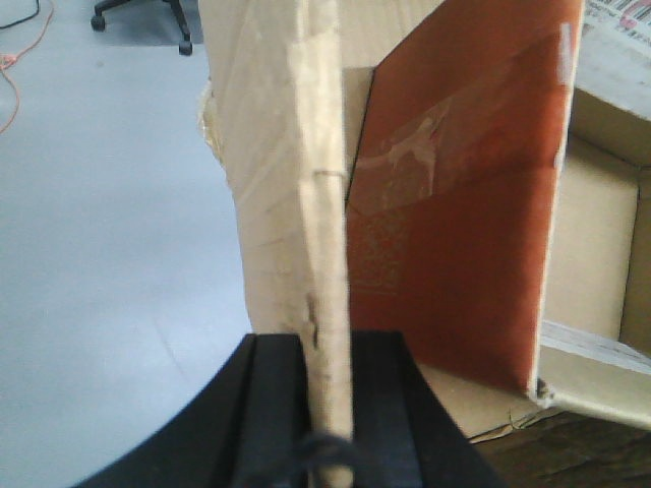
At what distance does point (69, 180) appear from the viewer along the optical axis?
113.3 centimetres

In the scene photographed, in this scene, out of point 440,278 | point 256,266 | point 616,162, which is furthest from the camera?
point 616,162

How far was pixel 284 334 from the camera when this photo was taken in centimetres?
10.7

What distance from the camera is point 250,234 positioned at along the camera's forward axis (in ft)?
0.524

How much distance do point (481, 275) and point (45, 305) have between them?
127.7 cm

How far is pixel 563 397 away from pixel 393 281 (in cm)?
9.5

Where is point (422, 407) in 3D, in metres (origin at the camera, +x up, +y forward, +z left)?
(-0.031, 0.084, -0.018)

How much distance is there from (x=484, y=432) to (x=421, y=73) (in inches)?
7.29

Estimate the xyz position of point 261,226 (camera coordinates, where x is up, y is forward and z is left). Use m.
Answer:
(-0.001, 0.139, 0.014)

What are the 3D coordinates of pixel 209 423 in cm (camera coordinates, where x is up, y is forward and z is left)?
(-3.1, 7.8, 1.6)

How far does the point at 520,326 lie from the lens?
17.4 centimetres

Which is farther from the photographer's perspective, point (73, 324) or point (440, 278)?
point (73, 324)

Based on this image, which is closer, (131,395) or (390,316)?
(390,316)

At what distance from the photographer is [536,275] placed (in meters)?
0.173

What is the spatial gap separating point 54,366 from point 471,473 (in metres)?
1.309

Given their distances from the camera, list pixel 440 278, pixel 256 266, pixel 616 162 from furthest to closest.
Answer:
pixel 616 162, pixel 440 278, pixel 256 266

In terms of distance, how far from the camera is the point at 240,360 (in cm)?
9.8

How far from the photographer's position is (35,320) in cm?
121.9

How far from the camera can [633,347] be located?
1.007 feet

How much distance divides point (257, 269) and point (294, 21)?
7.8cm

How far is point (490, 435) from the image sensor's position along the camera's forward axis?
24.8cm

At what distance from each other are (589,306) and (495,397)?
0.124 m

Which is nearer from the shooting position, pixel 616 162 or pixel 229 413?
pixel 229 413
